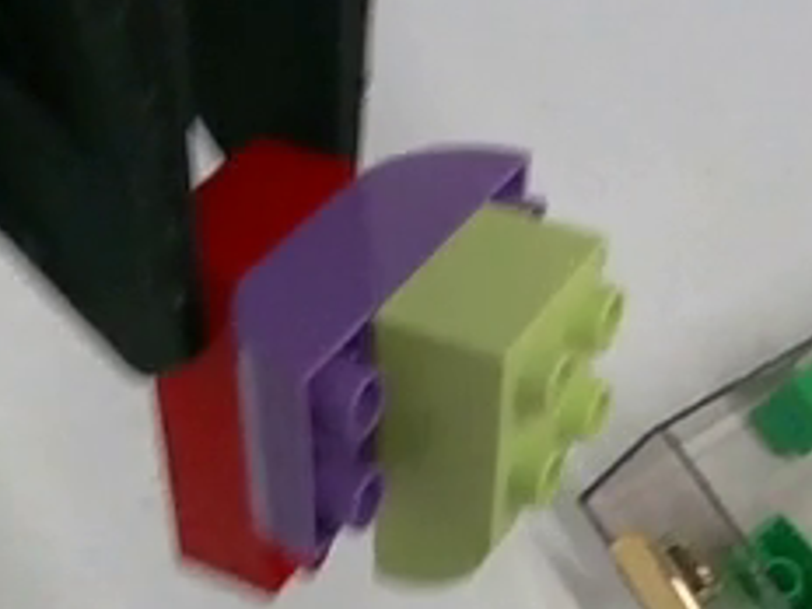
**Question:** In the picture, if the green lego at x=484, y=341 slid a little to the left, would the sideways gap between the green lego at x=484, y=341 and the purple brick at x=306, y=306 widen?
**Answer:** no

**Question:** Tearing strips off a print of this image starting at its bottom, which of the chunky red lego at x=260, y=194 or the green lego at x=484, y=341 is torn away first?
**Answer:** the green lego

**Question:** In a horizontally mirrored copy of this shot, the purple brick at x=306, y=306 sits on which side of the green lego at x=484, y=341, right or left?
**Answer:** right

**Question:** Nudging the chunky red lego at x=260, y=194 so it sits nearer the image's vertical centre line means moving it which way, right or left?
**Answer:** right

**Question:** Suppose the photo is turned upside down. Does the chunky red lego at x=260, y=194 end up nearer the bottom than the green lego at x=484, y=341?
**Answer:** yes

